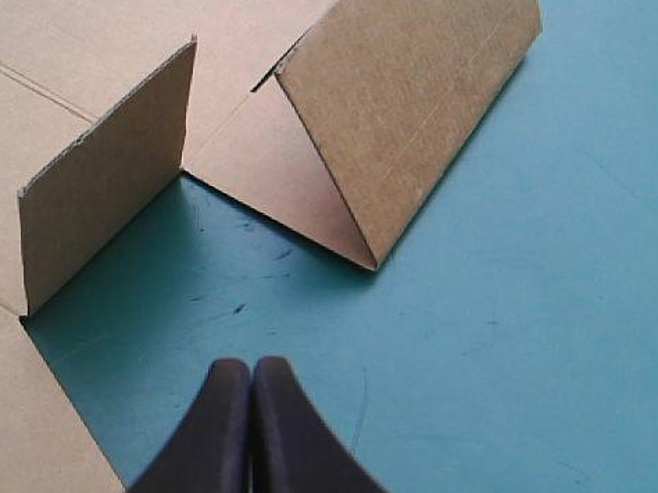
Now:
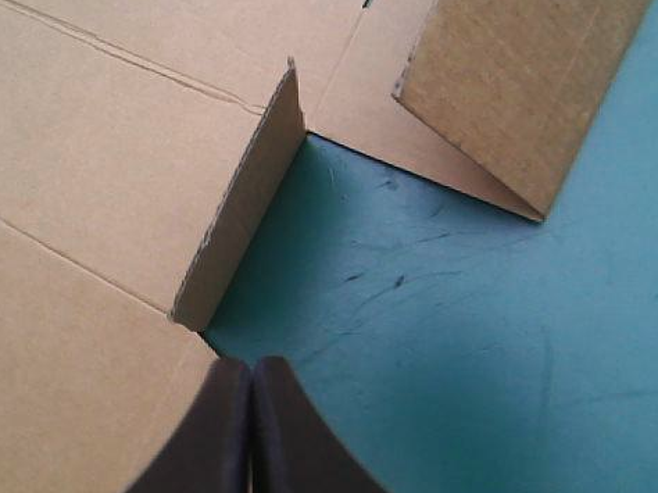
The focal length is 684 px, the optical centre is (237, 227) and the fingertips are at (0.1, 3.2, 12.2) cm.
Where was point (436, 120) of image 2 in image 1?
[306, 114]
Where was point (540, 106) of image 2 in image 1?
[386, 157]
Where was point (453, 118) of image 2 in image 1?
[318, 121]
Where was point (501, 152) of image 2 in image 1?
[351, 177]
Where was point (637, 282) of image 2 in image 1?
[449, 338]
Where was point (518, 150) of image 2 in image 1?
[364, 185]
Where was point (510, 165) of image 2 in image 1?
[356, 194]
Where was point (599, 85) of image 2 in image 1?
[432, 171]
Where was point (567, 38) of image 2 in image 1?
[412, 114]
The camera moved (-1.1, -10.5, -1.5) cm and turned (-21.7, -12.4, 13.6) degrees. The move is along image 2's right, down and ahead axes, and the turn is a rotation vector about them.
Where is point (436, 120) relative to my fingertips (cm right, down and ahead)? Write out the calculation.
Match in image 1: (306, 114)
Lens distortion: small
Without the rotation = (306, 114) rotated by (21.7, 12.4, -13.6) degrees = (415, -234)
Shift in y = -234 - 120 = -354 px
Pixels from centre = -234 - 227 = -461 px
Depth = (focal length * move down - pixels from centre * move ahead) / shift = (684 * (-10.5) - (-461) * (-1.5)) / (-354) = (-7182 - 691.5) / (-354) = -7873.5 / (-354) = 22.2 cm
Right of the camera = (x - centre x) * depth / focal length = (436 - 237) * 22.2 / 684 = 6.5 cm
Down from the camera = (y - centre y) * depth / focal length = (120 - 227) * 22.2 / 684 = -3.5 cm
Offset = (right, down, depth) - fingertips = (6.5, -3.5, 22.2) - (0.1, 3.2, 12.2) = (6.4, -6.7, 10.0) cm
Between the fingers? no
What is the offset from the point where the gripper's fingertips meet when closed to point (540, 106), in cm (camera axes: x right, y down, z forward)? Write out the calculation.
Match in image 1: (386, 157)
Lens distortion: small
Without the rotation = (386, 157) rotated by (21.7, 12.4, -13.6) degrees = (524, -210)
Shift in y = -210 - 106 = -316 px
Pixels from centre = -210 - 227 = -437 px
Depth = (focal length * move down - pixels from centre * move ahead) / shift = (684 * (-10.5) - (-437) * (-1.5)) / (-316) = (-7182 - 655.5) / (-316) = -7837.5 / (-316) = 24.8 cm
Right of the camera = (x - centre x) * depth / focal length = (540 - 237) * 24.8 / 684 = 11.0 cm
Down from the camera = (y - centre y) * depth / focal length = (106 - 227) * 24.8 / 684 = -4.4 cm
Offset = (right, down, depth) - fingertips = (11.0, -4.4, 24.8) - (0.1, 3.2, 12.2) = (10.9, -7.6, 12.6) cm
Between the fingers? no
